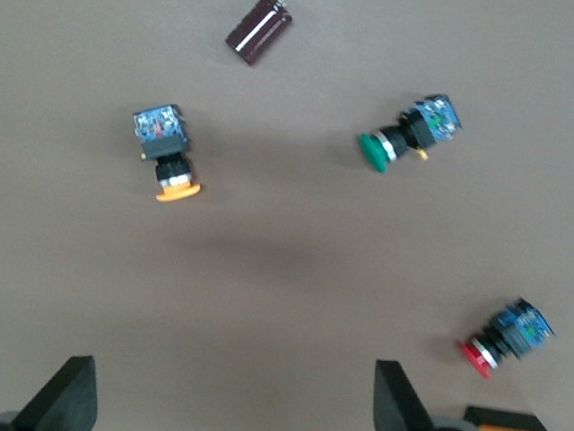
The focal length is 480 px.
Please determine how far apart the spot at pixel (x=372, y=377) and the spot at pixel (x=87, y=313) are. I need it in inches. Return JSON.

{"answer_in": 11.4}

Which of the spot at pixel (x=448, y=294) and the spot at pixel (x=402, y=393) is at the greater distance from the camera? Return JSON.

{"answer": "spot at pixel (x=448, y=294)"}

Is the distance from the camera to the spot at pixel (x=372, y=377) smaller than the distance from the camera to the spot at pixel (x=377, y=23)? Return JSON.

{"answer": false}

Is it more than 40 in from the camera to the spot at pixel (x=528, y=6)? Return JSON.

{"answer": false}

Tell me how far into the scene the spot at pixel (x=87, y=313) sits, measured from the camera. I need it in inches. Return JSON.

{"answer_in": 18.1}

